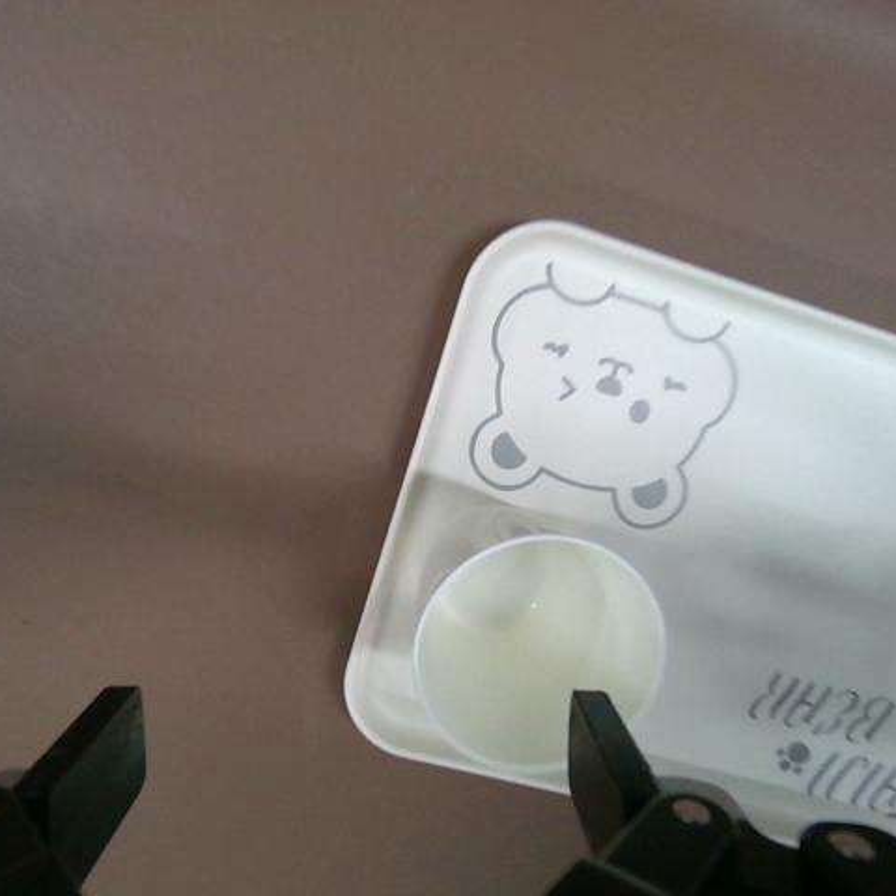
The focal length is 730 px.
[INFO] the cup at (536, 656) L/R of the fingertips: Right
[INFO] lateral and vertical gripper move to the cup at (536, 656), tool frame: 66 mm to the right / 32 mm down
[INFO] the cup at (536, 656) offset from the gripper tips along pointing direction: 132 mm
